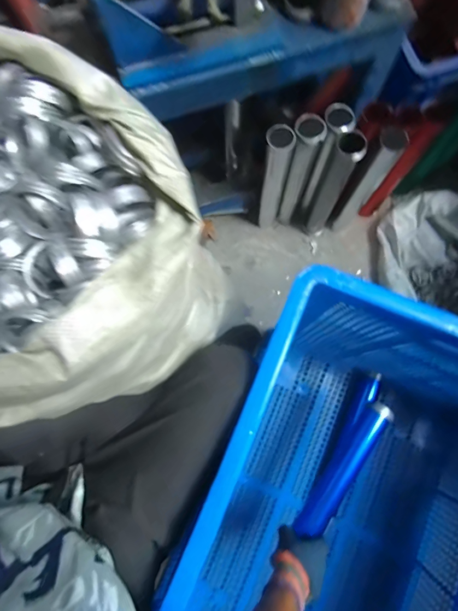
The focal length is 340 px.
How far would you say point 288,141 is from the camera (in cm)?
63.6

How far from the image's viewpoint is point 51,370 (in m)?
0.280

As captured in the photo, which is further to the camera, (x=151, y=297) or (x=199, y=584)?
(x=199, y=584)

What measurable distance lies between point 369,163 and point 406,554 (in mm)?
864

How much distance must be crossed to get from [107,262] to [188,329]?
16.4cm

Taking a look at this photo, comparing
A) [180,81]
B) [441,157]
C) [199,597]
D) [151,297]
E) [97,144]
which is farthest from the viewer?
[441,157]

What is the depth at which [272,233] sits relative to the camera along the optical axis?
3.260ft

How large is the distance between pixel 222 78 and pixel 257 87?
2.74 inches

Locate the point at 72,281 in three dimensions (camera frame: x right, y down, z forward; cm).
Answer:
(-13.7, -2.1, 29.8)

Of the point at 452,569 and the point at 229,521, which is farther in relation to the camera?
the point at 229,521

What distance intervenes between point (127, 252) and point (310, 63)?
0.464 metres

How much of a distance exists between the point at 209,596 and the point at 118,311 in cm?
81.1

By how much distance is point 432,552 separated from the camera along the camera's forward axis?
0.731 meters

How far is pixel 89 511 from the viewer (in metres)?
0.426

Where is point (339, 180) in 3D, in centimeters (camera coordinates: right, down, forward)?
(23.5, -26.6, 72.4)

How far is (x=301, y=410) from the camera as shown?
86.2 centimetres

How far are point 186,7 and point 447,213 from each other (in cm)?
81.5

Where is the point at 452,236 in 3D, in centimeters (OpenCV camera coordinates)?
(59.9, -18.4, 91.5)

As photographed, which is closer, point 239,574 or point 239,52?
point 239,52

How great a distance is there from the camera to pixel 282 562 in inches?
21.07

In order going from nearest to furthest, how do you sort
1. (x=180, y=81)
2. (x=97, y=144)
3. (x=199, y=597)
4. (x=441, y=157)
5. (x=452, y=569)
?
(x=97, y=144) < (x=180, y=81) < (x=452, y=569) < (x=199, y=597) < (x=441, y=157)

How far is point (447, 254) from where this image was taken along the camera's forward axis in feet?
3.017

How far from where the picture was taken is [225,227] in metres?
0.953
